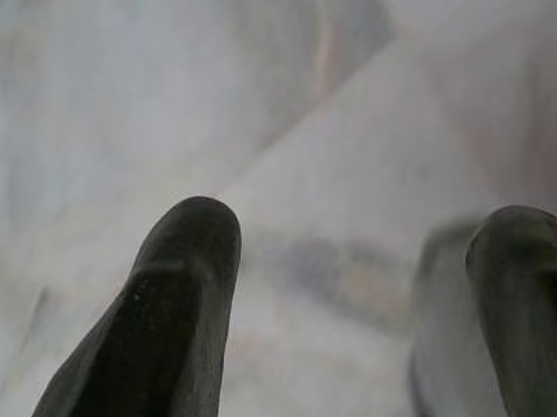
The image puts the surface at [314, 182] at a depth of 591 millimetres.
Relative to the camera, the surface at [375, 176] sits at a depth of 582 millimetres.
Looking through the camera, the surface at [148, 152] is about 630 millimetres away.
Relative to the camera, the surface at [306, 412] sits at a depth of 547 millimetres.
